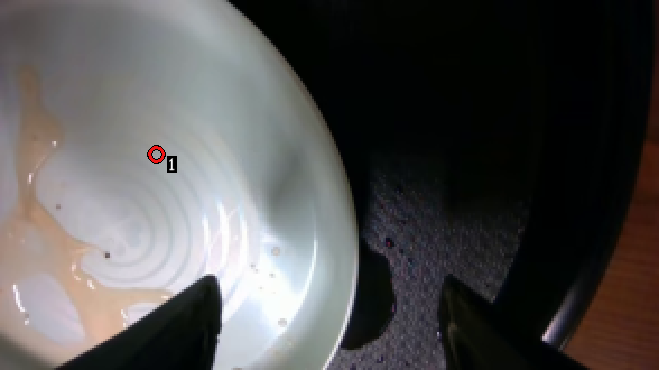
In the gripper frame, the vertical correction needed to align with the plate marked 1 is 34 millimeters up.
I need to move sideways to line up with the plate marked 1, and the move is 57 millimeters left.
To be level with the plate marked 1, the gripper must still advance 34 millimeters.
